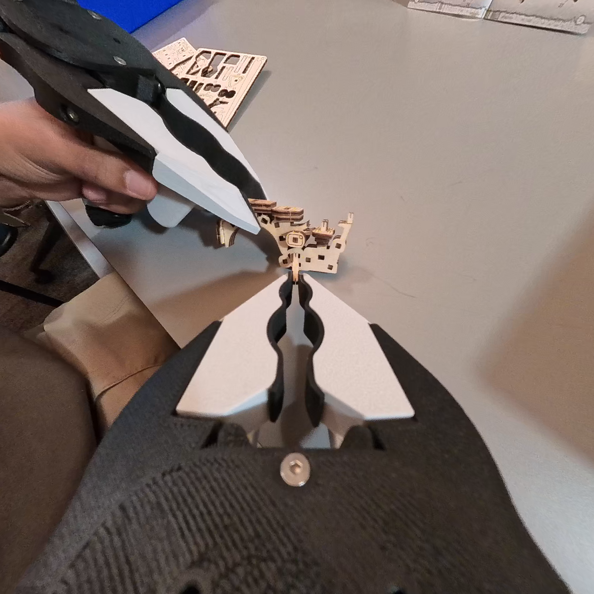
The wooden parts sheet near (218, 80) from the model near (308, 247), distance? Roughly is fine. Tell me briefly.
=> Straight line: 252mm.
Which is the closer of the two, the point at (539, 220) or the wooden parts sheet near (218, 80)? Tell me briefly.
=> The point at (539, 220) is nearer.
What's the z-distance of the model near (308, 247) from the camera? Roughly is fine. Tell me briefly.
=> The camera is 160mm from the model near (308, 247).
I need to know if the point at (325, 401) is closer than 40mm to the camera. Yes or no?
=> no
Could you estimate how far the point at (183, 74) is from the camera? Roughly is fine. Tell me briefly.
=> Roughly 284mm from the viewpoint.
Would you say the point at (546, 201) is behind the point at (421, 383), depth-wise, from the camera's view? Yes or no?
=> yes
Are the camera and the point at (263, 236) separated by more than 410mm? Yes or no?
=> no
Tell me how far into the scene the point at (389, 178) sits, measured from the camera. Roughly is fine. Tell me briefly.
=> I'd say 196mm.
